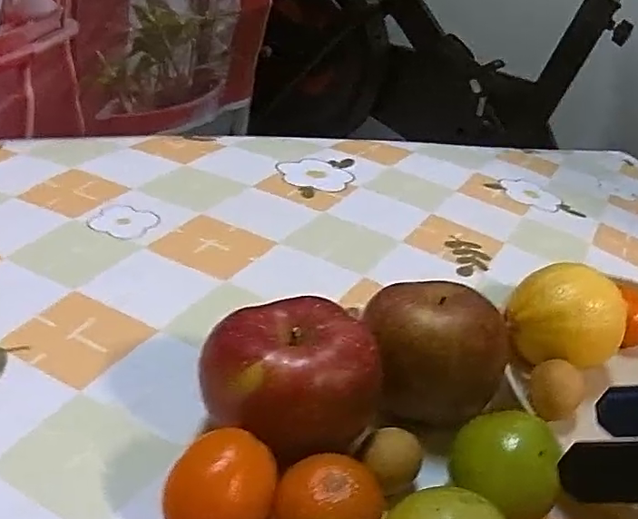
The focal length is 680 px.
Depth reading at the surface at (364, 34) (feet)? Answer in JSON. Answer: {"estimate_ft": 4.6}
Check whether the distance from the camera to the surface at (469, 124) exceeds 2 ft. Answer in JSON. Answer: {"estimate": true}
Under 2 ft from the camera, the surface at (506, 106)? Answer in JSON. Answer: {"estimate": false}
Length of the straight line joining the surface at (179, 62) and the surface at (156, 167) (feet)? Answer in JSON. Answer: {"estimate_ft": 2.7}
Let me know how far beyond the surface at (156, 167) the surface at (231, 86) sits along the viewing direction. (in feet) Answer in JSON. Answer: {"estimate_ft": 3.1}
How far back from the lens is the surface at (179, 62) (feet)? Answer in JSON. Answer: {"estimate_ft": 4.0}
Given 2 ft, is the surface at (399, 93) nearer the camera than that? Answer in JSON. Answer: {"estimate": false}
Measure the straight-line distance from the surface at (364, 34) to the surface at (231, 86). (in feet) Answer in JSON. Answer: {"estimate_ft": 1.0}
